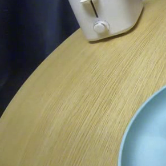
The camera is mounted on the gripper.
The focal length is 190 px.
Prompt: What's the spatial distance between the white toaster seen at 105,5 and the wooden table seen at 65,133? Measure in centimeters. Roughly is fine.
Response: 28 cm.

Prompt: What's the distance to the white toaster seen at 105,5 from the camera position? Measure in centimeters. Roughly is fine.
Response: 36 cm.

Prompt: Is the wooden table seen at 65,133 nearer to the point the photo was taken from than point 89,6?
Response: Yep.

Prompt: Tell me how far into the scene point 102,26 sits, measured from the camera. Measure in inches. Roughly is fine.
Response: 15 in.

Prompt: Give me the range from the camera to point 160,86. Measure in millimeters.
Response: 222 mm.

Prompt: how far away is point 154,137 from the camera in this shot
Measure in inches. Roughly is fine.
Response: 6 in.

